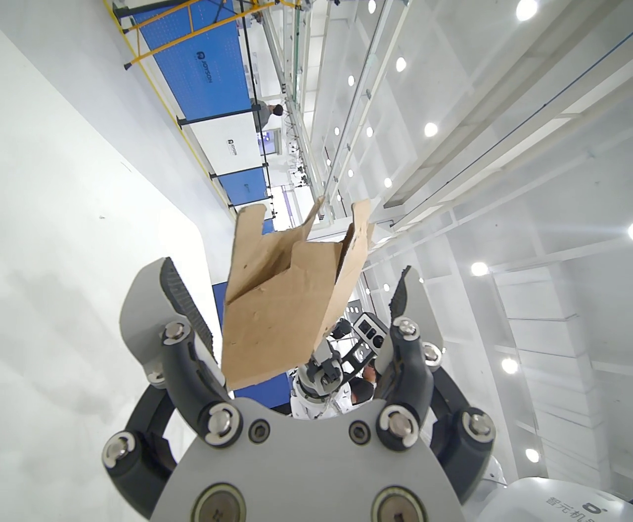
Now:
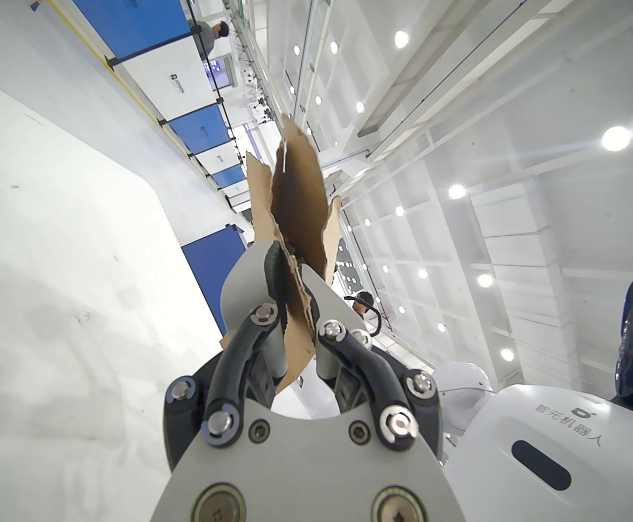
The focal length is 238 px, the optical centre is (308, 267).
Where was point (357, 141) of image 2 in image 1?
[382, 211]
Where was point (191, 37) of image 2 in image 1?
[250, 113]
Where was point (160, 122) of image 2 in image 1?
[211, 176]
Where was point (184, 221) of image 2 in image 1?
[214, 262]
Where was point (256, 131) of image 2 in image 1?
[291, 192]
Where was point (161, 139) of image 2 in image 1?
[208, 189]
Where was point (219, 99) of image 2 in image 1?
[265, 163]
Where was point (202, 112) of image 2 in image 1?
[248, 172]
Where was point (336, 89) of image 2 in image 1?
[367, 165]
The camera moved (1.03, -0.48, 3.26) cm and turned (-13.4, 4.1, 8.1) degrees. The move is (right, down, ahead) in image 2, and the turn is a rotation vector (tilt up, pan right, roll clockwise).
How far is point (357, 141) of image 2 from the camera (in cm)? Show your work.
Match in image 1: (382, 211)
Lens distortion: small
Corrected for the turn = (382, 211) rotated by (13.4, -4.1, -8.1) degrees = (356, 140)
Shift in x = 356 - 357 = -1 px, too small to triangulate
Depth by eye ≈ 484.0 cm
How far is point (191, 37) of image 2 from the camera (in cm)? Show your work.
Match in image 1: (250, 113)
Lens distortion: too large to triangulate
Depth by eye ≈ 261.5 cm
